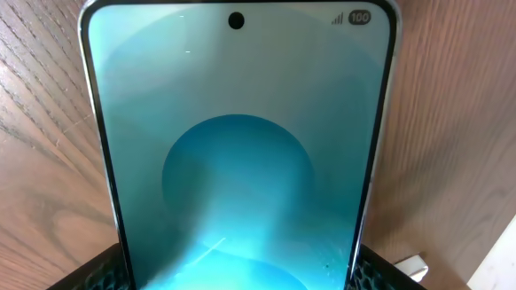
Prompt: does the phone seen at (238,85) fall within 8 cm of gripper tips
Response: Yes

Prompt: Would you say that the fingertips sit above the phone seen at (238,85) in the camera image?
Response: No

